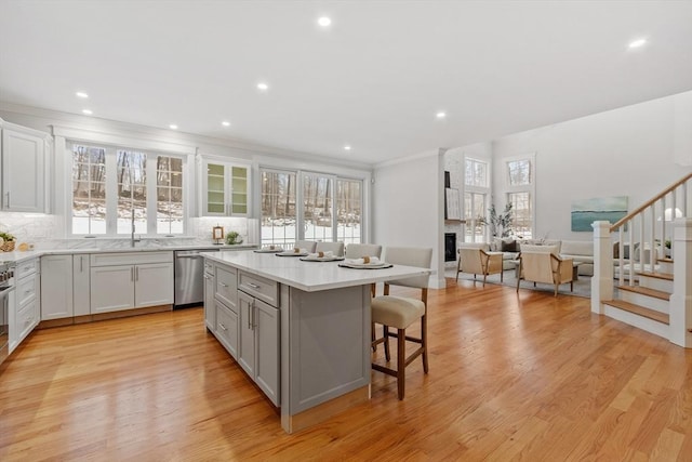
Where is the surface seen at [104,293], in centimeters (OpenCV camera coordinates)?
(-300, 78, 392)

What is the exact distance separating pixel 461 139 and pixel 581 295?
3314 millimetres

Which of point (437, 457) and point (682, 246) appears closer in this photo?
point (437, 457)

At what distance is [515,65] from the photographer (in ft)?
9.63

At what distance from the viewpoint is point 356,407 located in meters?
2.02

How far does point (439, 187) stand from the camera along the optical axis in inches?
242

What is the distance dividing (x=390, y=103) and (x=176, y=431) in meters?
3.73

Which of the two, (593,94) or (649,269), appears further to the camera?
(649,269)

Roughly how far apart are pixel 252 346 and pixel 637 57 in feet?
13.2

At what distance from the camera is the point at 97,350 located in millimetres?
3012

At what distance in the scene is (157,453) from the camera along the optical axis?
5.28 ft

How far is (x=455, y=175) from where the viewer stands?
920 centimetres

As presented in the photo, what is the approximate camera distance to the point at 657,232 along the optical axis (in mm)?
6523

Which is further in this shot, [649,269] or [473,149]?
[473,149]

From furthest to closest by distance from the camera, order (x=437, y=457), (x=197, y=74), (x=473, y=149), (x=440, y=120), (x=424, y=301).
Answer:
(x=473, y=149) → (x=440, y=120) → (x=197, y=74) → (x=424, y=301) → (x=437, y=457)

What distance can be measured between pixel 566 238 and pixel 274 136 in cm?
813

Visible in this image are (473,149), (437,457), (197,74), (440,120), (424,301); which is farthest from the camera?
(473,149)

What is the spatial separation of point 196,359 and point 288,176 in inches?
164

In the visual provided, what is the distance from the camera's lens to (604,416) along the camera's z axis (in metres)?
1.91

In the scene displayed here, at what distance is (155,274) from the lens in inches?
168

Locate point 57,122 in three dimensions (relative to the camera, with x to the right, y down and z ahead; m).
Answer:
(-3.77, -1.42, 4.14)

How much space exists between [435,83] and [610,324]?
3.47 m

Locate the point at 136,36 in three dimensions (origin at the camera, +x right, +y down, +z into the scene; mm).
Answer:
(-1655, -1539, 2500)
